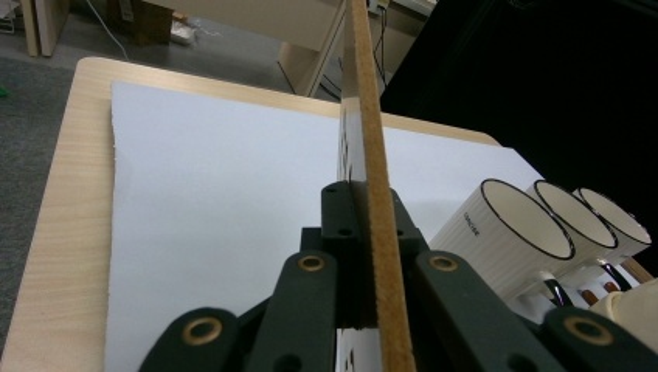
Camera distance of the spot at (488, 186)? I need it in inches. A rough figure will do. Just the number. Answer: 12
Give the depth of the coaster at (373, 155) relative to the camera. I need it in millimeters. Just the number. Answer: 75
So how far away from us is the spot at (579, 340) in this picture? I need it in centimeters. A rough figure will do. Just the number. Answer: 5
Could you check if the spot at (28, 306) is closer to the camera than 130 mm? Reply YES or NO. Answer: NO
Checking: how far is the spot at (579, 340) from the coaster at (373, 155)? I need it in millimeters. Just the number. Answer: 48
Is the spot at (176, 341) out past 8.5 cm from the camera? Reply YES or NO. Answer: NO
